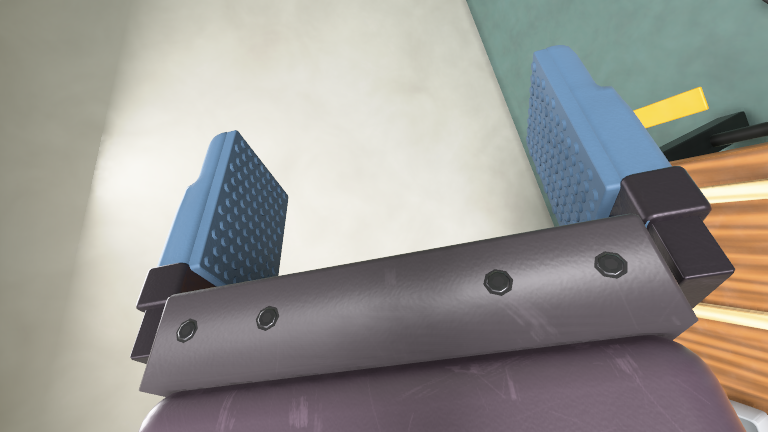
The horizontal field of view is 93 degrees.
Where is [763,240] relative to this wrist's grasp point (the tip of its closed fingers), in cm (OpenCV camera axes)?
(78.1, 7.9, 62.3)

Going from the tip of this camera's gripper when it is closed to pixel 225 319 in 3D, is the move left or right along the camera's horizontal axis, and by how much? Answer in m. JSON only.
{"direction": "left", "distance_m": 0.033}

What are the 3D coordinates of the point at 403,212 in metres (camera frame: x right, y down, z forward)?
(0.111, -0.020, 2.080)

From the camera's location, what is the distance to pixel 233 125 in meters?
1.837

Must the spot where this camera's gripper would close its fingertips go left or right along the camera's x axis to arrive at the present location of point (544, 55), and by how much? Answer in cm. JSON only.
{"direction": "right", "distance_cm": 4.3}

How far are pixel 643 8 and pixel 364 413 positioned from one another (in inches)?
76.95

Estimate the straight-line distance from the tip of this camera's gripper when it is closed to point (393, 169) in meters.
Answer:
1.966

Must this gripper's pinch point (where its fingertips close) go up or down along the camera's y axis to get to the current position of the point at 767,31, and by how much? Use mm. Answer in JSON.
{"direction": "up", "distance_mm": 570}

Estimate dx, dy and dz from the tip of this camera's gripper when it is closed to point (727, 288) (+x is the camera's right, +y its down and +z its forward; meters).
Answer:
(0.799, 0.197, 0.721)

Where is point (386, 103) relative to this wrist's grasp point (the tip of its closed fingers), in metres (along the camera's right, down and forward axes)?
(0.013, -0.619, 1.966)

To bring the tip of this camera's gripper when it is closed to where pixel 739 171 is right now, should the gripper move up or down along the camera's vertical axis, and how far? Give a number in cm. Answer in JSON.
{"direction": "up", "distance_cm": 6.3}

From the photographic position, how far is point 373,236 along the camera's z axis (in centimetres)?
201.7

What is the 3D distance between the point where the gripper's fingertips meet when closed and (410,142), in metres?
2.040

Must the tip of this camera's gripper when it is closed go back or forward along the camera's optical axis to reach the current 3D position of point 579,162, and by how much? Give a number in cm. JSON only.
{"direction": "back", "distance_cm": 4.3}

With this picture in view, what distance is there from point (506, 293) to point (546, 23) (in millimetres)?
2222

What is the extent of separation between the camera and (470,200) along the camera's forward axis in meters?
2.216

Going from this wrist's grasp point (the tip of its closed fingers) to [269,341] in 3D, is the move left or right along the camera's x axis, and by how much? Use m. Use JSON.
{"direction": "left", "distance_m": 0.023}

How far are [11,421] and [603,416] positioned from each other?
2.285 m

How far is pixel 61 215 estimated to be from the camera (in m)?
1.598

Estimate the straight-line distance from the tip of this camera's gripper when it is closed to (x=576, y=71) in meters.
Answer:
0.060
